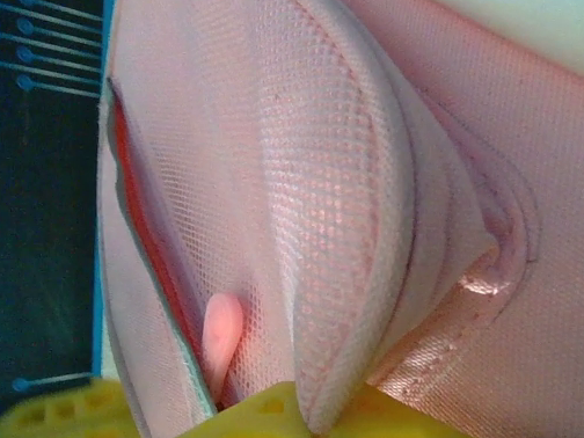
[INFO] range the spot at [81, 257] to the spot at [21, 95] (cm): 24.2
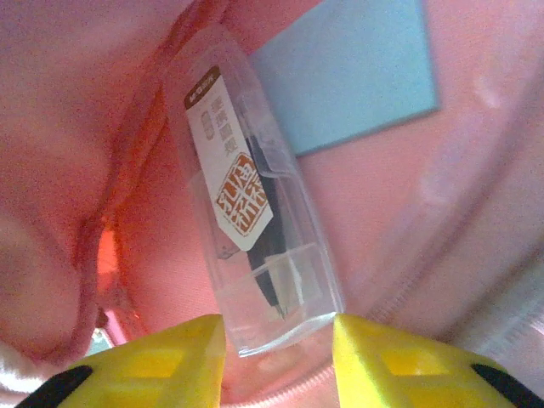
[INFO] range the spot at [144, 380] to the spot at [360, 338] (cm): 4.5
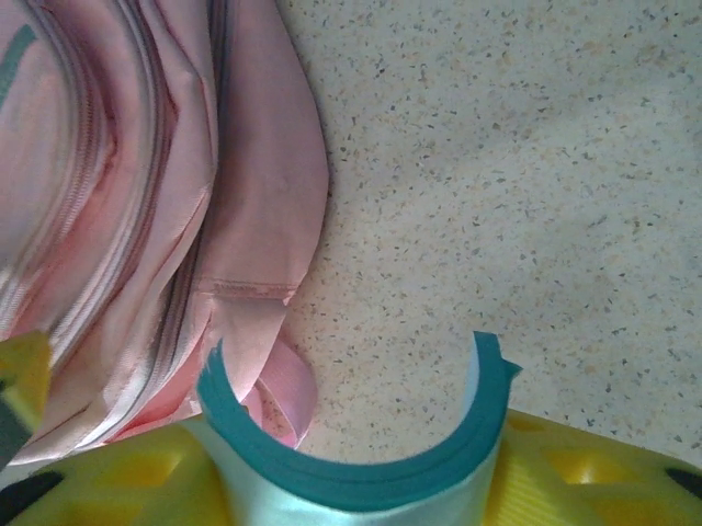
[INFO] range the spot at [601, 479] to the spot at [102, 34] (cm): 22.3
